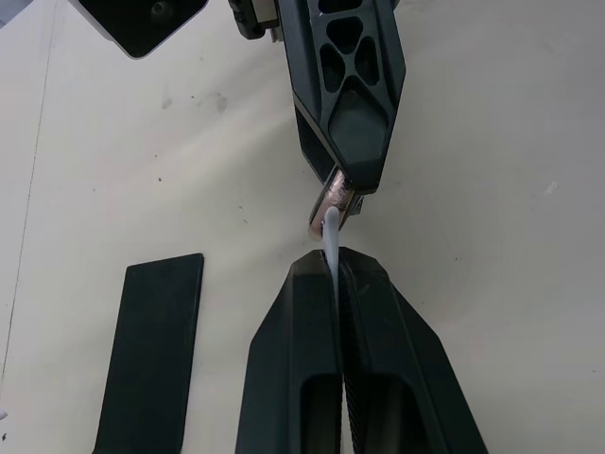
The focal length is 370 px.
Can you tell how much farther the camera is from point (156, 362) than from the slim white rubbery strap at pixel (333, 242)? Round it.
Around 11cm, I think.
Can you tell how much farther the camera is from point (536, 200) than from point (391, 111)? Round it.
Around 6cm, I think.
Guess how far point (244, 279) is from the lens. Round it.
Point (244, 279) sits about 20cm away.
Looking at this photo, would you say point (177, 429) is nearer to the camera than point (165, 340)?
Yes
What's the camera's distance to point (113, 419)? Round it.
Somewhere near 19cm.
Point (113, 419) from the slim white rubbery strap at pixel (333, 242), distance? Round it.
18cm
